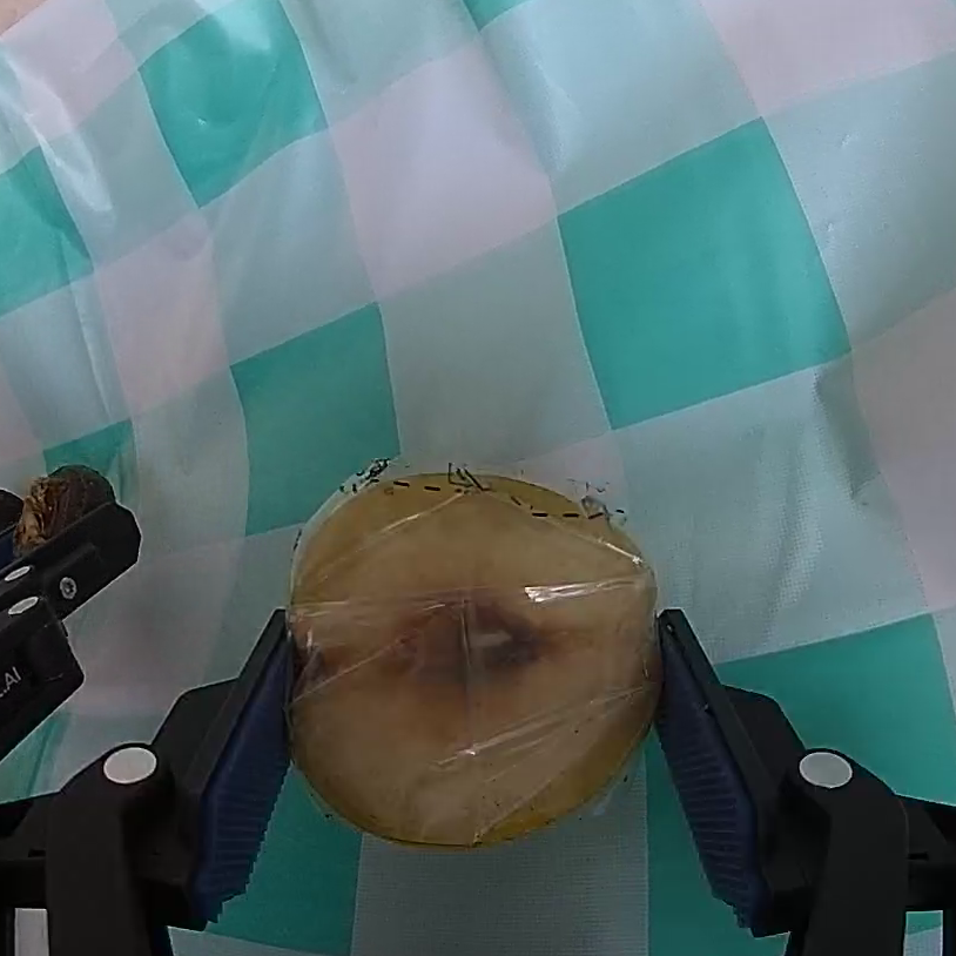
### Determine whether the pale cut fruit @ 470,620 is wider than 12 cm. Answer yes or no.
No.

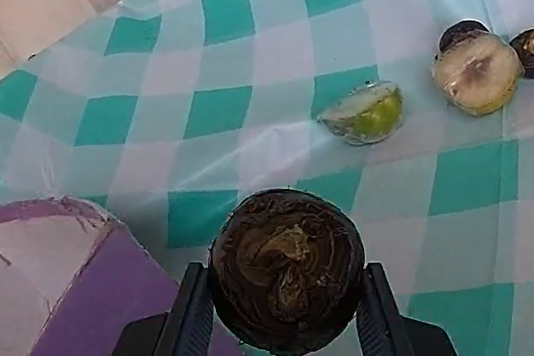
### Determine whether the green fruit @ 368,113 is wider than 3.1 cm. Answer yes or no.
Yes.

